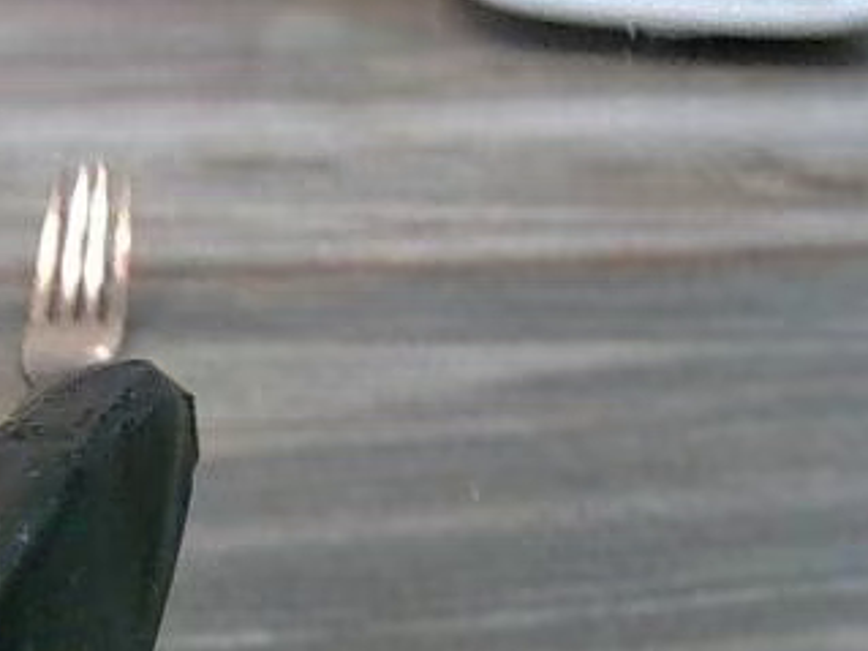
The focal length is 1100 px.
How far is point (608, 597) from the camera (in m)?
0.20
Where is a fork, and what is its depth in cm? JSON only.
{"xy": [80, 262], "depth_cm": 29.5}
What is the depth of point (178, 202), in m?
0.33
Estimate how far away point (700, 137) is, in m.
0.39
